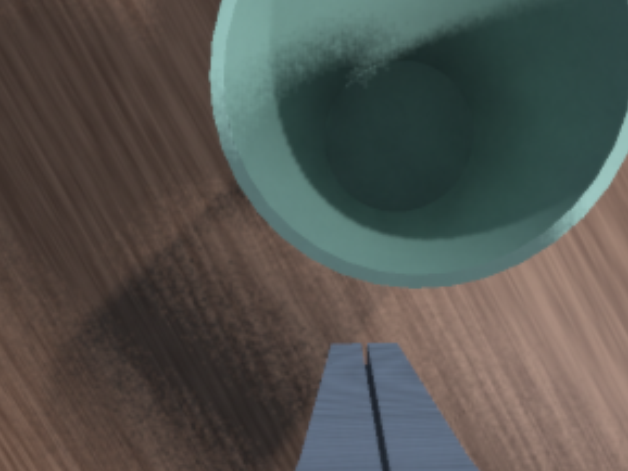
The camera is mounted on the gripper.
Comparing the spot at pixel column 618, row 189 and the spot at pixel column 240, row 18, the smaller distance from the camera belongs to the spot at pixel column 240, row 18.
The estimated depth of the cup at column 431, row 72 from the camera is 9.1 in.
The actual distance between the cup at column 431, row 72 and the spot at pixel column 14, row 469 is close to 9.8 in.
In camera coordinates, the spot at pixel column 500, row 196 has a depth of 6.8 in.
Comparing the spot at pixel column 492, row 59 and the spot at pixel column 224, row 124, the more distant object is the spot at pixel column 492, row 59.
Measured from the camera, the spot at pixel column 29, row 370 is 10.1 in away.
